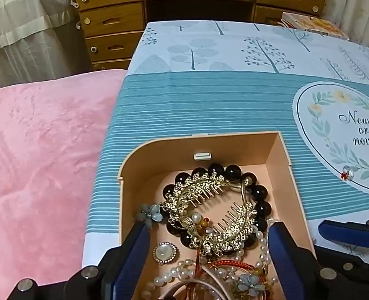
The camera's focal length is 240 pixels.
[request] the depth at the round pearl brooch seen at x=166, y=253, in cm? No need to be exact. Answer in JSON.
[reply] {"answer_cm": 17}
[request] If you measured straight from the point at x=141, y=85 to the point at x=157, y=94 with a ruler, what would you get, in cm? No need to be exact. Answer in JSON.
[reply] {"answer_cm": 3}
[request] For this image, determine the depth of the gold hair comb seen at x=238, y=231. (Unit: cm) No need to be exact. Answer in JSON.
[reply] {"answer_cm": 17}
